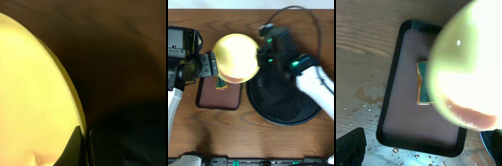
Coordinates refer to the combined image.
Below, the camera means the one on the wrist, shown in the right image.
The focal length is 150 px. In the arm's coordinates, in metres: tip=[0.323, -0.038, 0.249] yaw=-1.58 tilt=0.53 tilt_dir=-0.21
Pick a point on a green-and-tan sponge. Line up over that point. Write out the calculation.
Green-and-tan sponge: at (423, 87)
Where the gripper would land: (415, 105)
Offset right in the image ≈ 0.017 m
Offset up in the image ≈ 0.039 m
Image right, in the arm's axes = (cos(yaw), sin(yaw)) = (cos(-1.58), sin(-1.58)) = (-0.009, -1.000)
Image up, in the arm's axes = (-sin(yaw), cos(yaw)) = (1.000, -0.009)
Move = offset right · image right + offset up · image up = 0.017 · (-0.009, -1.000) + 0.039 · (1.000, -0.009) = (0.039, -0.017) m
Target = tip + move = (0.323, -0.038) + (0.039, -0.017) = (0.362, -0.055) m
Distance to move = √(0.039² + (-0.017)²) = 0.043 m
Lined up to begin with (within 0.02 m)? 0.043 ≥ 0.02, so no
